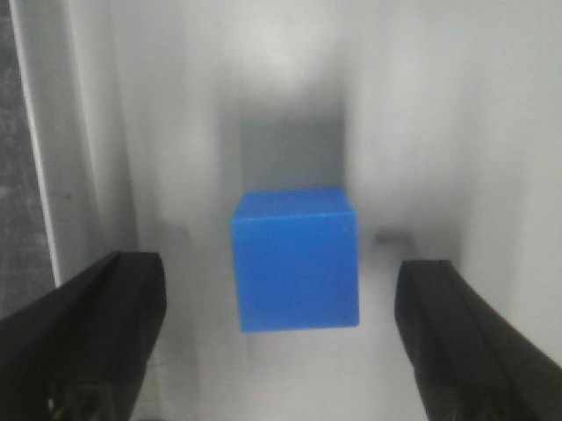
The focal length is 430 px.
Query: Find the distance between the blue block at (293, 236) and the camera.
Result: 12.6 cm
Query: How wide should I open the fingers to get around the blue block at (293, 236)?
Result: 3.6 cm
